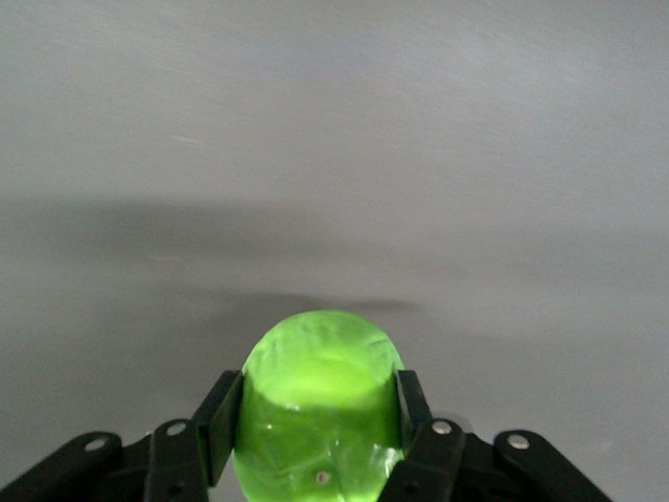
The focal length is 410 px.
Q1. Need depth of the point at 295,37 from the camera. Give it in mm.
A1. 185 mm

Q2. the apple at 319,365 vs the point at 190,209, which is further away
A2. the point at 190,209

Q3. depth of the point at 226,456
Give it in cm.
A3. 13.6 cm

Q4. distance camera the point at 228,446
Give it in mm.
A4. 137 mm

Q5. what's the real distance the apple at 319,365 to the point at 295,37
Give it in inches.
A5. 5.7 in

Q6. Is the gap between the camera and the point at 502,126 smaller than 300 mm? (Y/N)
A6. Y

